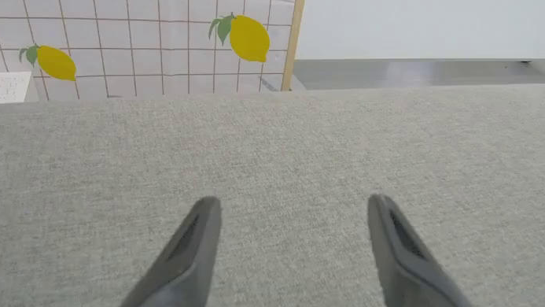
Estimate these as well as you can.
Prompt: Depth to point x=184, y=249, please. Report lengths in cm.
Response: Maybe 8.9 centimeters.

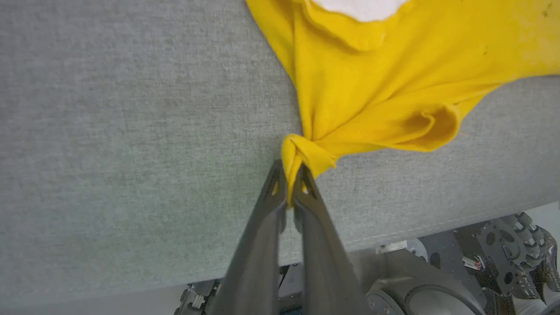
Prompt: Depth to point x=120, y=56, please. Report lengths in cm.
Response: Maybe 8.8 centimeters.

